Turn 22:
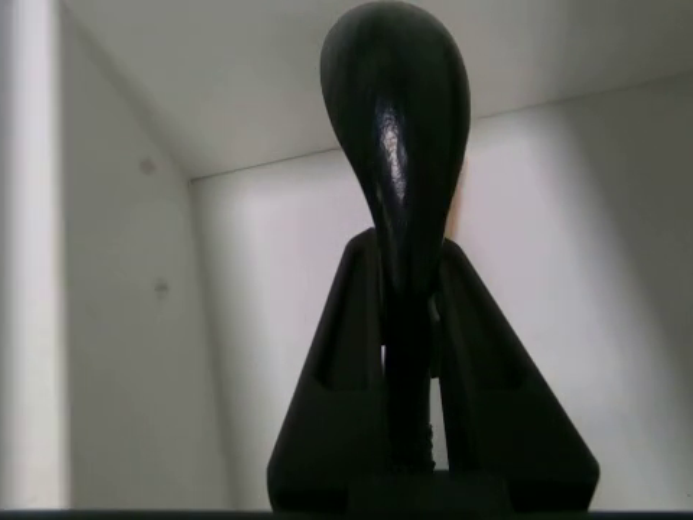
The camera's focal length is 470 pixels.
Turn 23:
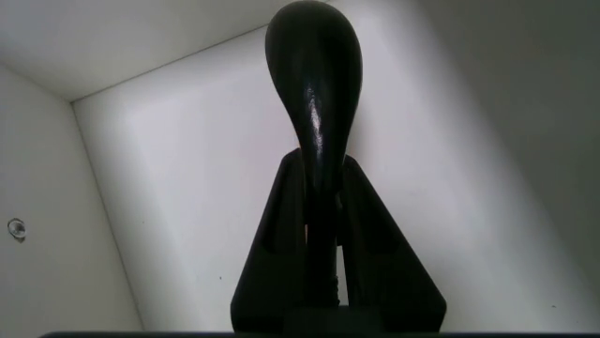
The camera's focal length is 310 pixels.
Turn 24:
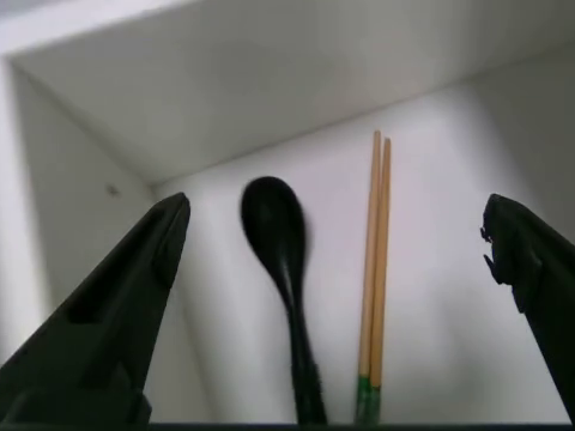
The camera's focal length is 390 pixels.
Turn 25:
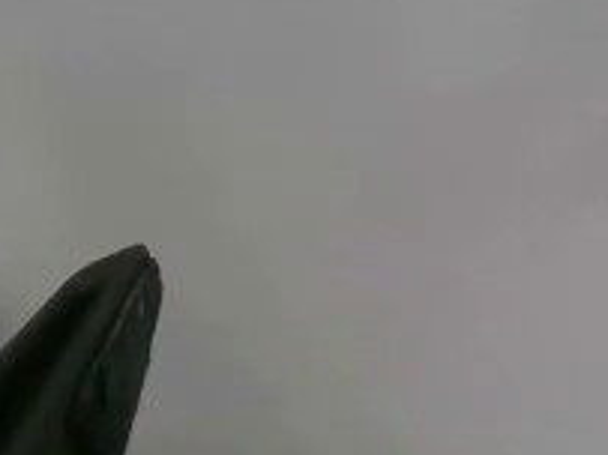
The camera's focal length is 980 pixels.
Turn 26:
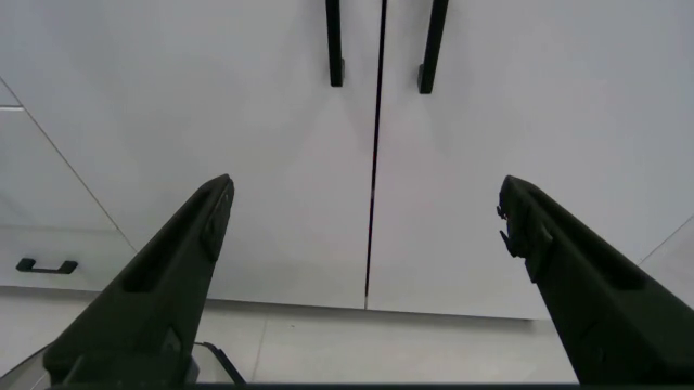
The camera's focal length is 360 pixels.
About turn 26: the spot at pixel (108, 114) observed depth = 39.2 centimetres.
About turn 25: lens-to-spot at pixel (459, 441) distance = 47.0 centimetres.
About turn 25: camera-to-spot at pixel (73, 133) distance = 42.1 centimetres.
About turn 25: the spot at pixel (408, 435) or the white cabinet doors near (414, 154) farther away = The spot at pixel (408, 435).
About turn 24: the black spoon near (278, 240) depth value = 22.6 centimetres.
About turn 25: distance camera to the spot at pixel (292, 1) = 33.4 centimetres.
